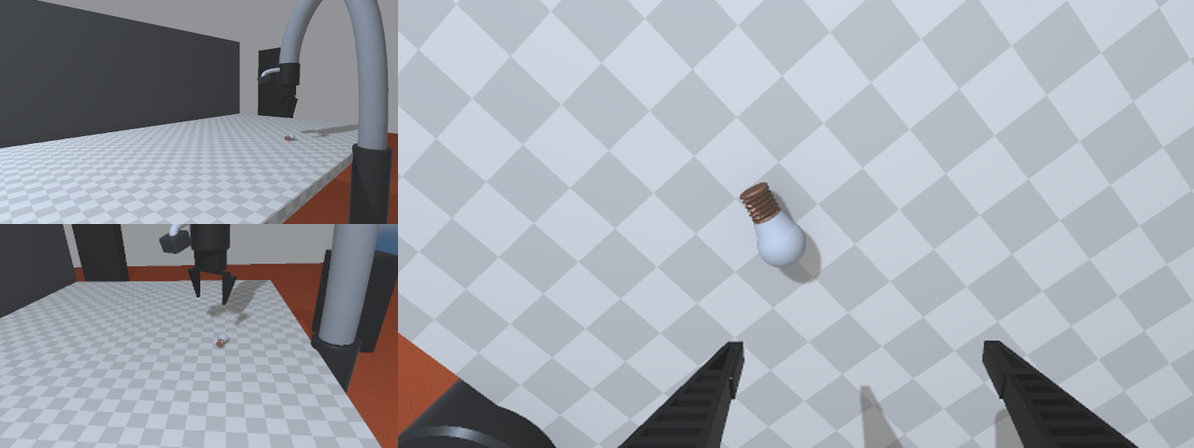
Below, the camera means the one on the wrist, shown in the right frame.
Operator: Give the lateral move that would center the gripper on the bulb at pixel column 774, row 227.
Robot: left 3.3 cm
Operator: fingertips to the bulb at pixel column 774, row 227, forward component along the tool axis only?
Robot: about 7.3 cm
